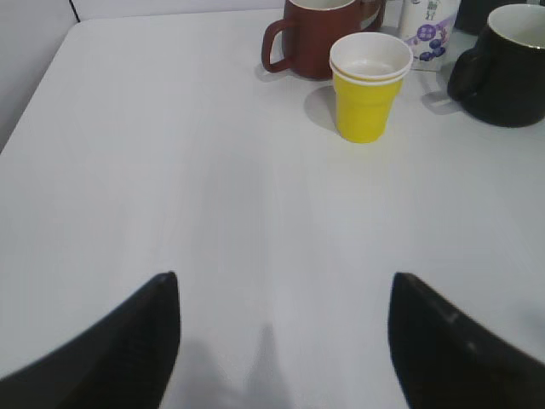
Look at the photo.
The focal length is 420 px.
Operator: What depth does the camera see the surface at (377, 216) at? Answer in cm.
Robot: 35.1
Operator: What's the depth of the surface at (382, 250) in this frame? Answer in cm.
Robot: 32.8
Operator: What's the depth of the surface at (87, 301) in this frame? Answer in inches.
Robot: 12.3
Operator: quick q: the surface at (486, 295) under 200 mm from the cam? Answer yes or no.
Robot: no
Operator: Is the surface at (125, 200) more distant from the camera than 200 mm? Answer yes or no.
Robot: yes
